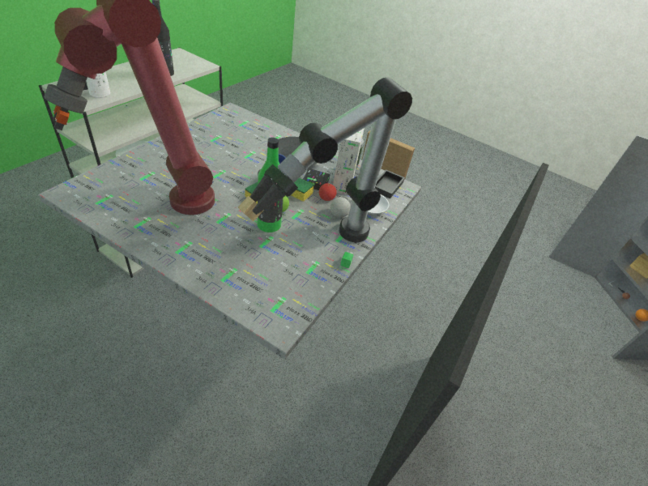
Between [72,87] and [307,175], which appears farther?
[307,175]

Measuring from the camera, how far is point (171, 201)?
1.29 metres

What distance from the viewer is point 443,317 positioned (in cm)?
230.5

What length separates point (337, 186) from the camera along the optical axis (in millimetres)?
1465

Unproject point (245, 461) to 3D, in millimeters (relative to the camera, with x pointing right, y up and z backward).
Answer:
(-313, -866, -1655)

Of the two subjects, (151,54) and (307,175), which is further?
(307,175)

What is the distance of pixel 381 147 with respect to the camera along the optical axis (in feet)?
3.60

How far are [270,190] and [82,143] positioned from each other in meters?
1.17

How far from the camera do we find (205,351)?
6.479ft

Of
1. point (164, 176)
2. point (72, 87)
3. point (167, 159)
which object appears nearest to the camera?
point (72, 87)

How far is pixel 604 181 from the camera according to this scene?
2.35m

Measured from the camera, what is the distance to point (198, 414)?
1762mm

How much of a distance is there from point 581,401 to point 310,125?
6.384ft

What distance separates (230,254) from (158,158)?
54.9 centimetres

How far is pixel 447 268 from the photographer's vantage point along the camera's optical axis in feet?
8.48

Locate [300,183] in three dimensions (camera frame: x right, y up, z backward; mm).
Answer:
(-82, 204, -1428)

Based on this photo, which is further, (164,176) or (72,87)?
(164,176)

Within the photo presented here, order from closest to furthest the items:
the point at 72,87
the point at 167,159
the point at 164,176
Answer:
the point at 72,87, the point at 167,159, the point at 164,176

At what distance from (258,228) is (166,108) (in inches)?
16.88

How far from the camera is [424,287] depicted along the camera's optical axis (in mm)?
2447

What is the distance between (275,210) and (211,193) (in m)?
0.25

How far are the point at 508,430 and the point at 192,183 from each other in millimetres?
1721

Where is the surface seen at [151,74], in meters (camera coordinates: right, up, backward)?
(-0.409, 0.399, -0.992)
